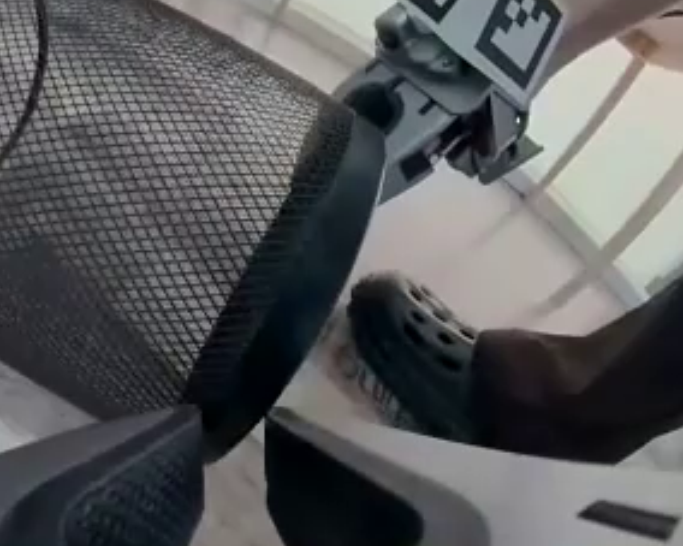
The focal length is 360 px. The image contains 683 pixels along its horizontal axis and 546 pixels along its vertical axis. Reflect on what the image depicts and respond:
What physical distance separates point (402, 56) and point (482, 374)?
0.275 m

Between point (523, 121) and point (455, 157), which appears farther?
point (455, 157)

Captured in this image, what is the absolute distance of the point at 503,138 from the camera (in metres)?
0.216

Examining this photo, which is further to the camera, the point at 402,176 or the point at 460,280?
the point at 460,280

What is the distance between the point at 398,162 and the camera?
8.40 inches

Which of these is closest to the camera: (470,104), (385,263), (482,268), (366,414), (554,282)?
(470,104)

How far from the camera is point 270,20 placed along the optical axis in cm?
126.8

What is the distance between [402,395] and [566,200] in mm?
1588

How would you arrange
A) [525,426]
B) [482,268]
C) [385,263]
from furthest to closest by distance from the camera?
[482,268]
[385,263]
[525,426]

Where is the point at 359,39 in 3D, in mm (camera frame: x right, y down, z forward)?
(131, -1043, 1478)

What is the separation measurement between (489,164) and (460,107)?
67mm

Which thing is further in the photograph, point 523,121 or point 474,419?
point 474,419

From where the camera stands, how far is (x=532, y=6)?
164mm

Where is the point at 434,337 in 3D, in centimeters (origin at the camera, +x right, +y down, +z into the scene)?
(9.1, 6.3, 36.5)

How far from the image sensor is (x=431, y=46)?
19.9 cm

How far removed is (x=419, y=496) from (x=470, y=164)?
0.813ft

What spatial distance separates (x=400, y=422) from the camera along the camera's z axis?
37.4cm

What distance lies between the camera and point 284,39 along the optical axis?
44.91 inches

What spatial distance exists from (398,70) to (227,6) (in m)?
1.333

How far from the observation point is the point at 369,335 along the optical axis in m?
0.386

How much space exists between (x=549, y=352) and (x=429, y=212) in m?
0.488

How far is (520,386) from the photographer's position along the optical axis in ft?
1.031

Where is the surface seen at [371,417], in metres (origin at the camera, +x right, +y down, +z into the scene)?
(0.033, 0.141, 0.358)
